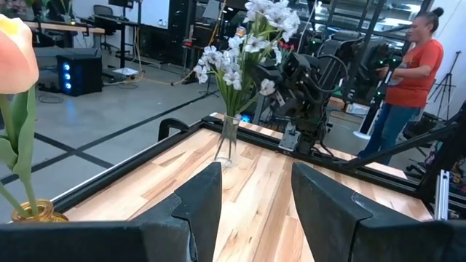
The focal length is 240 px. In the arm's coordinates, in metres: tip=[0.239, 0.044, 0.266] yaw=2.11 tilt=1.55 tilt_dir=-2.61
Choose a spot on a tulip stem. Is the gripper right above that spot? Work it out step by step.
Tulip stem: at (10, 126)
Spot straight below the gripper: below the picture
Error right in the picture ≈ -0.164 m
Error up in the picture ≈ 0.059 m
Picture right, in the arm's axes = (cos(yaw), sin(yaw)) = (cos(2.11), sin(2.11)) = (-0.513, 0.858)
Picture up, in the arm's axes = (-sin(yaw), cos(yaw)) = (-0.858, -0.513)
Move = error right × picture right + error up × picture up = -0.164 × (-0.513, 0.858) + 0.059 × (-0.858, -0.513) = (0.034, -0.171) m
New position = tip + move = (0.239, 0.044) + (0.034, -0.171) = (0.273, -0.127) m
Distance to move = √(0.034² + (-0.171)²) = 0.174 m
Lined up (within 0.02 m)? 0.174 ≥ 0.02, so no
